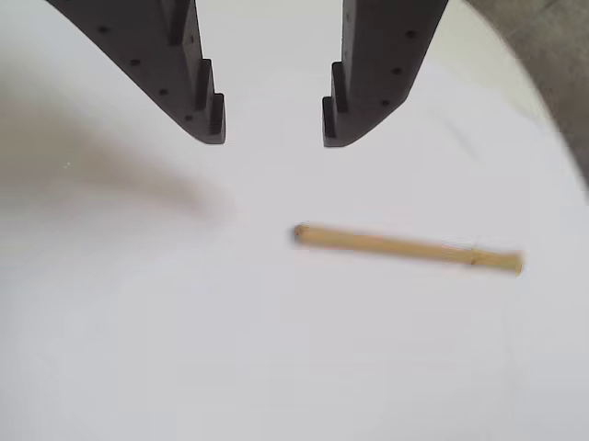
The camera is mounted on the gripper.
Between the surface at (317, 327) and the worktop at pixel (275, 368), what's the distance? No need to be exact.
About 0.04 m, straight-line.
distance the surface at (252, 230) and the surface at (301, 371)
No need to be exact.
They're about 0.10 m apart.
Given the surface at (377, 264) and the surface at (321, 381), return the one closer to the camera.
The closer one is the surface at (321, 381).
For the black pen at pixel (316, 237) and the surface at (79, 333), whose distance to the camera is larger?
I can't find the black pen in this picture.
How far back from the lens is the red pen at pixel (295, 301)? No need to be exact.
I don't see any red pen in this image.
